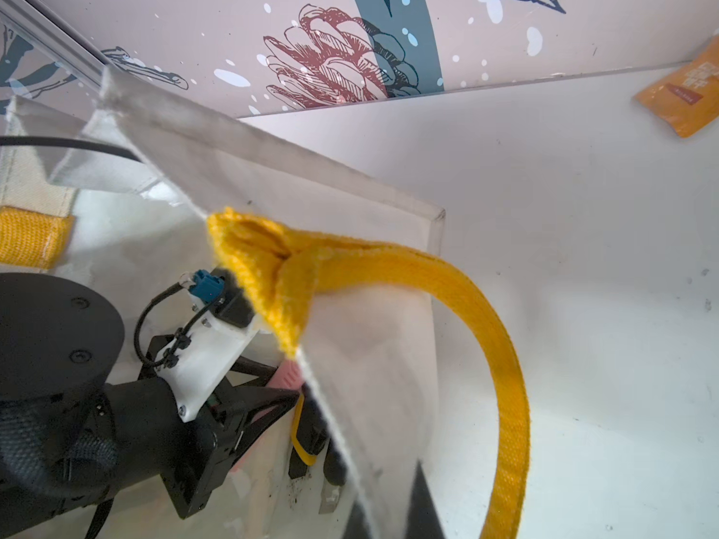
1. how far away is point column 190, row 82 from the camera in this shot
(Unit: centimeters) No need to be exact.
64 centimeters
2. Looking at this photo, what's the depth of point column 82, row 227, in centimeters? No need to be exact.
25 centimeters
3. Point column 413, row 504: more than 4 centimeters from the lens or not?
Yes
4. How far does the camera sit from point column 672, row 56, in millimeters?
310 millimeters
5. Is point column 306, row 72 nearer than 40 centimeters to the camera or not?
No
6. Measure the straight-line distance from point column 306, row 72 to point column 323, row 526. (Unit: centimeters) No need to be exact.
56 centimeters
